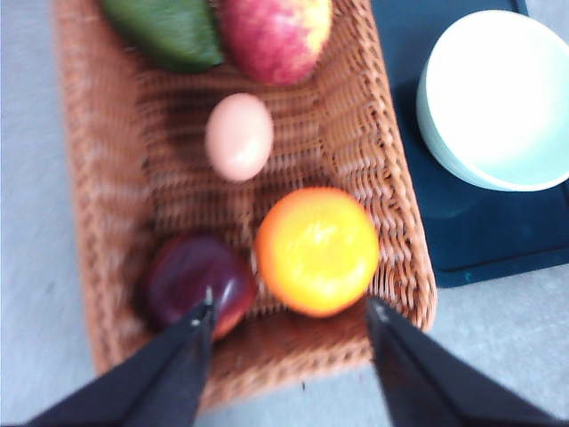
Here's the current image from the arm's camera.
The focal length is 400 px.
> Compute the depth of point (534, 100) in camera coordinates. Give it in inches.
13.2
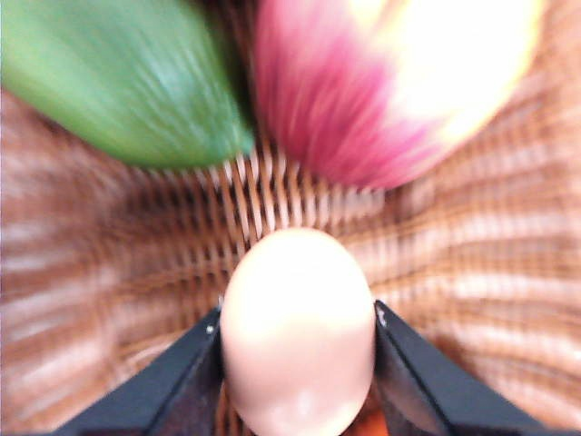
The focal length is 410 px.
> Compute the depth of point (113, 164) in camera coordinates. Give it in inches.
6.3
